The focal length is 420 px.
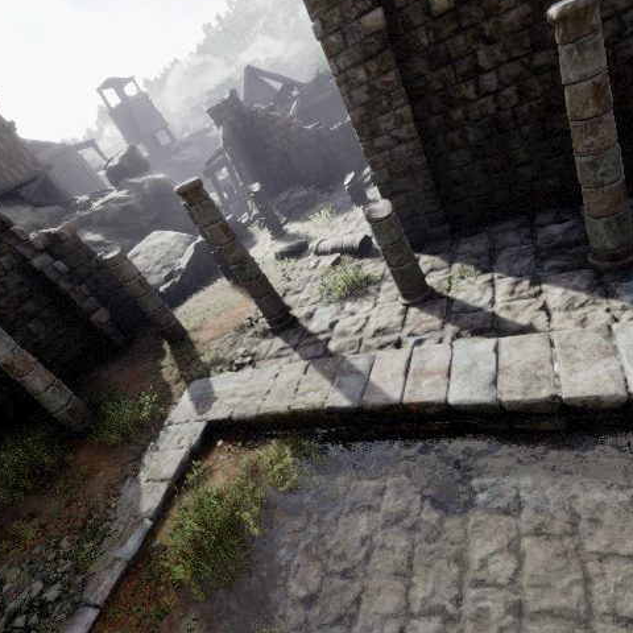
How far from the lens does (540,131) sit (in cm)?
866

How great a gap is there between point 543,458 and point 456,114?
280 inches

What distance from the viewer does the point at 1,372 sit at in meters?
10.5

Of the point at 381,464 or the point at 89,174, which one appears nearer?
the point at 381,464

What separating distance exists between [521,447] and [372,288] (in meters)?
5.38

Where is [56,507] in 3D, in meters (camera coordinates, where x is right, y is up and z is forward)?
(-4.88, -3.57, 7.94)

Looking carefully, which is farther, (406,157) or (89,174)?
(89,174)

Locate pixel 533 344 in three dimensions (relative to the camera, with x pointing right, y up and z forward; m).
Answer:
(3.05, -0.40, 5.91)

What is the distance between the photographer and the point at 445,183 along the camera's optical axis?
997 cm

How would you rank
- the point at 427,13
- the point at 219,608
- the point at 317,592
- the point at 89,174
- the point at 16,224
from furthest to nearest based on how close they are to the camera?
the point at 89,174 > the point at 16,224 > the point at 427,13 > the point at 219,608 > the point at 317,592

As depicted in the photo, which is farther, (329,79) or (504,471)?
(329,79)

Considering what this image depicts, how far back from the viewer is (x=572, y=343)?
561 centimetres

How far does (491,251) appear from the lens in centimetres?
907

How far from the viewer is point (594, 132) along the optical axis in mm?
5862

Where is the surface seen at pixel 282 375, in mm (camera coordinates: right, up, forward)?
(-640, -1133, 8150)

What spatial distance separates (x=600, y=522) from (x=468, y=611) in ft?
5.41

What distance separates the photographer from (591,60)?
17.8ft

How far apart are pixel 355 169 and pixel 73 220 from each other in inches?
606

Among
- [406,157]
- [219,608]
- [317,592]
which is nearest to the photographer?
[317,592]

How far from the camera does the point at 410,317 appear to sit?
8.38 m

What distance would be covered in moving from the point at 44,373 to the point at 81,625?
4.90m

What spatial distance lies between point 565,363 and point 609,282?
224cm

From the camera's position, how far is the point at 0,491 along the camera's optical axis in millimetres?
8552
